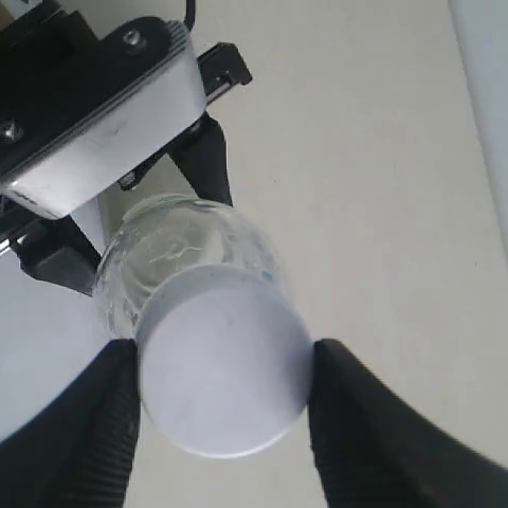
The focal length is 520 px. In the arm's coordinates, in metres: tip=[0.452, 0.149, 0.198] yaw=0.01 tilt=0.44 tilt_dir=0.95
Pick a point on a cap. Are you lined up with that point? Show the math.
Cap: at (221, 361)
Going straight down, the gripper lands at: (122, 285)
Error right in the image ~ -0.006 m (as if seen from straight overhead; perspective puts the point's pixel right of the landing spot)
Error up in the image ~ 0.009 m (as if seen from straight overhead; perspective puts the point's pixel below the landing spot)
Image right, in the arm's axes = (cos(yaw), sin(yaw)) = (cos(0.01), sin(0.01)) = (1.000, 0.010)
Image up, in the arm's axes = (-sin(yaw), cos(yaw)) = (-0.010, 1.000)
Move = error right * image right + error up * image up = -0.006 * (1.000, 0.010) + 0.009 * (-0.010, 1.000) = (-0.006, 0.009) m
Target = tip + move = (0.452, 0.149) + (-0.006, 0.009) = (0.446, 0.158) m
Length of the move = sqrt((-0.006)**2 + 0.009**2) = 0.011 m
Lined up (within 0.02 m)? 0.011 < 0.02, so yes
